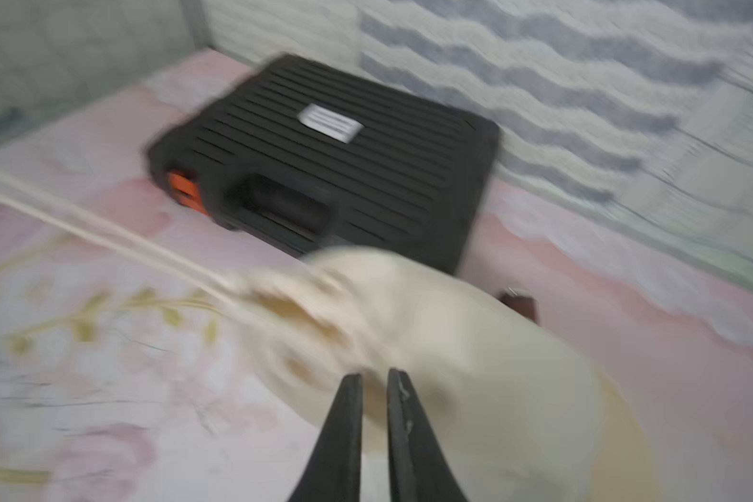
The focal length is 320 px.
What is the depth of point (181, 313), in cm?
32.4
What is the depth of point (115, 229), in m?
0.38
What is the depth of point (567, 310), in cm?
34.9
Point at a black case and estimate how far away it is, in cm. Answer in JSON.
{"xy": [387, 190], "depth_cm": 33.4}
